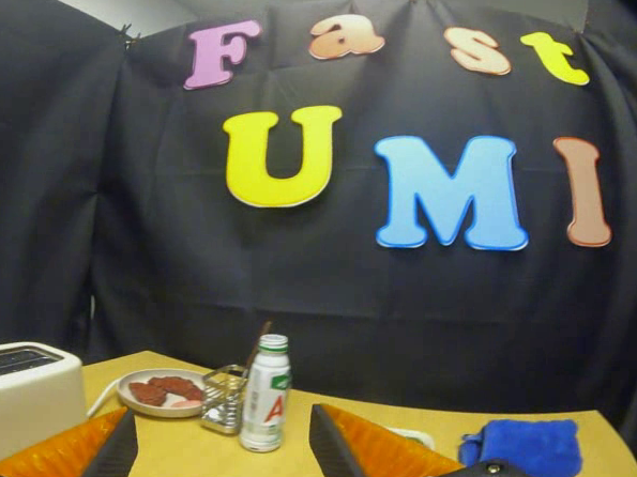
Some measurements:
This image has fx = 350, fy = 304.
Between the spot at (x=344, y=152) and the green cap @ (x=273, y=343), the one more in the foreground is the green cap @ (x=273, y=343).
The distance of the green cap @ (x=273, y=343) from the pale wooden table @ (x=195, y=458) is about 23 centimetres.
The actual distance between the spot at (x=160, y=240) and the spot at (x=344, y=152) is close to 53 centimetres.
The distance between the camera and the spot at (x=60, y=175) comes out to 74 centimetres.
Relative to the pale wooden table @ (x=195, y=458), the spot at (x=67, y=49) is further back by 34 centimetres.
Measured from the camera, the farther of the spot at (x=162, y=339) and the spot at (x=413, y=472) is the spot at (x=162, y=339).
